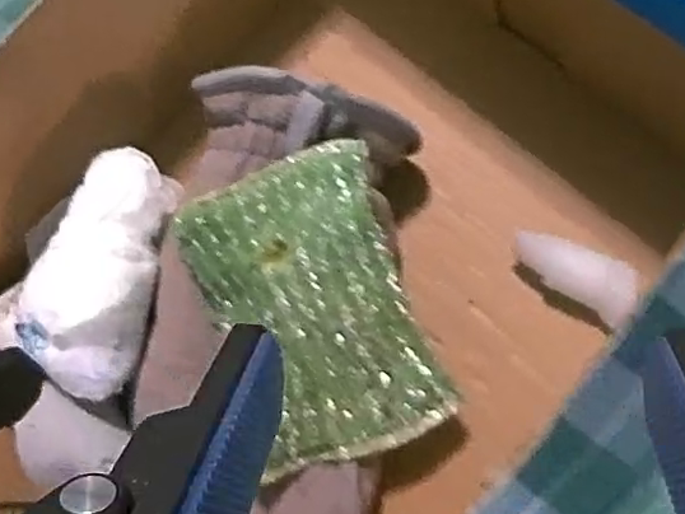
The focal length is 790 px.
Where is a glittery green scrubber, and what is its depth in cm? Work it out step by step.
Position in the image: (290, 252)
Opposite edges: (259, 171), (367, 454)
Span in pixels = √((367 - 259)² + (454 - 171)²) = 303 px
Physical span ≈ 10.7 cm
Depth = focal length × physical span / span in pixels = 790 × 10.7 / 303 = 27.9 cm
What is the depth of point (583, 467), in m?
0.276
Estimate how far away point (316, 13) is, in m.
0.363
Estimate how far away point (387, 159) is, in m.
0.303
